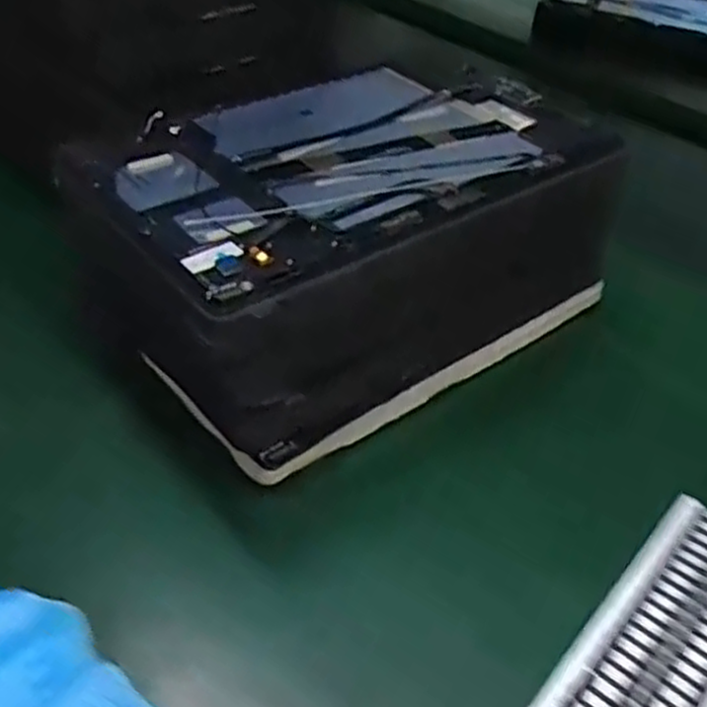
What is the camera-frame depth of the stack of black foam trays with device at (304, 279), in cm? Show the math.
Edge pixels: (156, 376), (615, 136)
Real size across the line of sight ≈ 27.2 cm
Size in pixels = sqrt((615 - 156)^2 + (376 - 136)^2) = 518 px
Focal length ≈ 790 px
Depth = focal length * real size / size in pixels = 790 * 27.2 / 518 = 41.5 cm
